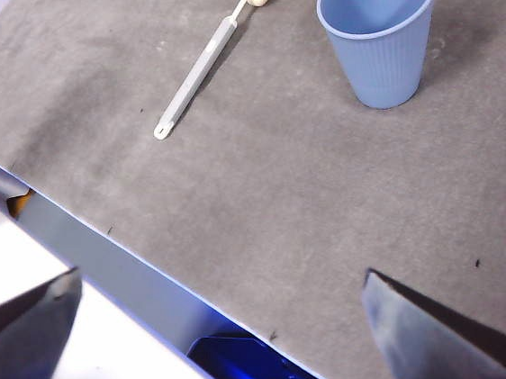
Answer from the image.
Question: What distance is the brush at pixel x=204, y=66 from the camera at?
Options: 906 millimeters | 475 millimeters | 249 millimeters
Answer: 475 millimeters

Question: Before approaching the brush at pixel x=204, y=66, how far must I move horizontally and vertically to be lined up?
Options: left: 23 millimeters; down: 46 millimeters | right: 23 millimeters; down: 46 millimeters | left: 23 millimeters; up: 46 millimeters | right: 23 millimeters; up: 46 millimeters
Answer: left: 23 millimeters; up: 46 millimeters

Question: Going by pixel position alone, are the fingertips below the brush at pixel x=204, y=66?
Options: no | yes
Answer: yes

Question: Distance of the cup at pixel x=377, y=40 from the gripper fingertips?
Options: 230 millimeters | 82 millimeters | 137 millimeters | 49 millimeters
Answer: 230 millimeters

